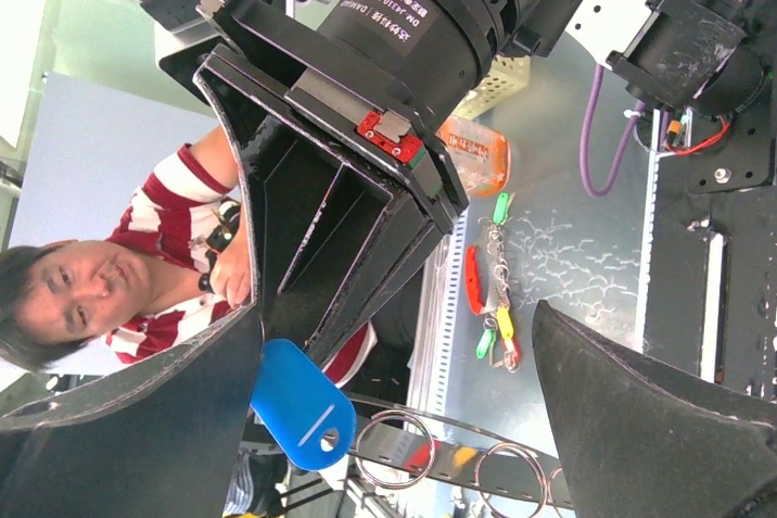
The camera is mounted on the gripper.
how wide the blue tag is? Round it.
Answer: 0.02 m
Looking at this photo, is the blue tag or the person farther from where the picture was taken?
A. the person B. the blue tag
Answer: A
Tell me how long the blue tag is, end to end. Round it.
Answer: 0.03 m
Estimate how far the blue tag @ (303, 404) lies from the person @ (125, 279) in the physical scene.
A. 0.85 m B. 0.42 m
Answer: A
